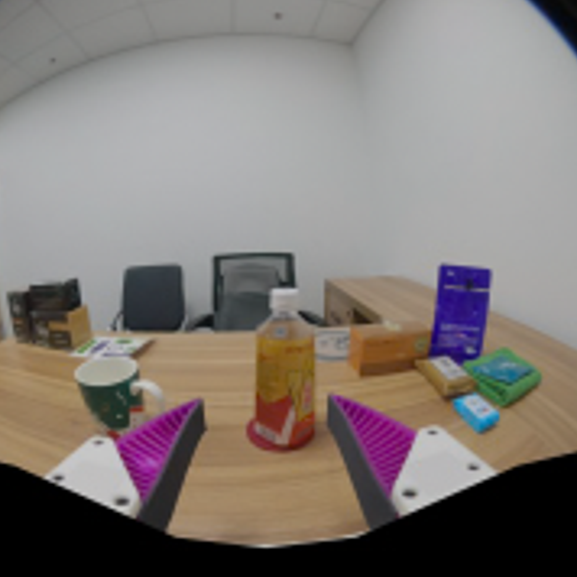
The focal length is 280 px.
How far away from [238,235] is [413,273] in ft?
3.44

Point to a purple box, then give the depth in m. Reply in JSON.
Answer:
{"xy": [465, 312], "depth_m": 0.481}

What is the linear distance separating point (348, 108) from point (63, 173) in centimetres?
206.8

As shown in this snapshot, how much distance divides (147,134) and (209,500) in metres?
1.92

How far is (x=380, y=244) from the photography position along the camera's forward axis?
177.2 centimetres

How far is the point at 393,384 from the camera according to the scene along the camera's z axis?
0.45 metres

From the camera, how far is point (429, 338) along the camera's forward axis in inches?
18.90

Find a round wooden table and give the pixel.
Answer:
(34, 410)

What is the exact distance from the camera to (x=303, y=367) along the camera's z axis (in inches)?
11.07

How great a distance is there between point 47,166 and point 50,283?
172.5 centimetres

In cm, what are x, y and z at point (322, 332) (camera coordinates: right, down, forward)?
(8.7, 11.0, 70.8)

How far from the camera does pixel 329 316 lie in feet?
4.82

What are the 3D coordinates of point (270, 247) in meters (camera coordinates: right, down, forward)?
(-0.108, -0.251, 1.737)

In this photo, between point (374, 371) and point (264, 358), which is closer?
point (264, 358)

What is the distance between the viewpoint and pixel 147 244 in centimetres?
160.0

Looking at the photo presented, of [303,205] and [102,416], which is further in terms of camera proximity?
[303,205]

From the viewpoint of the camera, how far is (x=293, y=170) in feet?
5.49

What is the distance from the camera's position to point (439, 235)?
1203mm

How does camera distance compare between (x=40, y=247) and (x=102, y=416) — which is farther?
(x=40, y=247)

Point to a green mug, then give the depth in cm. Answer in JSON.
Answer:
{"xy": [111, 390], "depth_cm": 25.7}
